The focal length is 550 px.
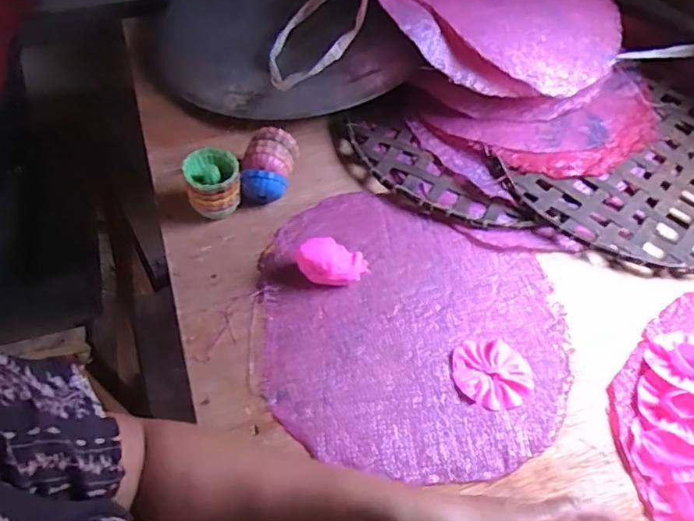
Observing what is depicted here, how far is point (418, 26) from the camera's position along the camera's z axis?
2.178ft

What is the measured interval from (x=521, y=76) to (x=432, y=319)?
0.340 m

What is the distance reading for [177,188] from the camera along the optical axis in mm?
732

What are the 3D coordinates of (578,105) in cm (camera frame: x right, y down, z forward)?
(32.4, -21.6, 78.0)

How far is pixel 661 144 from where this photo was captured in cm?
76.6

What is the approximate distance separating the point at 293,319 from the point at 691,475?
0.404 meters

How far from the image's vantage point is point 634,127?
0.779m

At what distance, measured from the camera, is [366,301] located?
0.617 metres

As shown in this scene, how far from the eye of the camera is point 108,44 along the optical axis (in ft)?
3.500

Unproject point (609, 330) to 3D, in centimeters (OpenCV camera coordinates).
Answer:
(28.6, 7.7, 61.0)

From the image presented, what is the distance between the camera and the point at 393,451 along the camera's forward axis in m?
0.524

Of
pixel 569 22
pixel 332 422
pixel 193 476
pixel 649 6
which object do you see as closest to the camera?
pixel 193 476

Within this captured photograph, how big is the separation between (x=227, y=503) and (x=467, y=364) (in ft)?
0.944

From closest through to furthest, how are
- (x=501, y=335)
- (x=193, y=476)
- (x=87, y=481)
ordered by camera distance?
(x=87, y=481), (x=193, y=476), (x=501, y=335)

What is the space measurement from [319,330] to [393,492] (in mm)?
229

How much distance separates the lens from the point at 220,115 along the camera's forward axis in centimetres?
76.6

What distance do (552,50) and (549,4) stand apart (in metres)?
0.085

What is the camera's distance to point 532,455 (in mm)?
530

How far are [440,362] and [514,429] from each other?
9.5 centimetres

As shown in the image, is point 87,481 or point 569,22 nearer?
point 87,481

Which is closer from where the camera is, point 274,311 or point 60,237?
point 274,311

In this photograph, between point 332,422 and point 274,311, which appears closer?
point 332,422

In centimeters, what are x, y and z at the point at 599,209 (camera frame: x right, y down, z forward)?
(31.2, -6.2, 68.8)
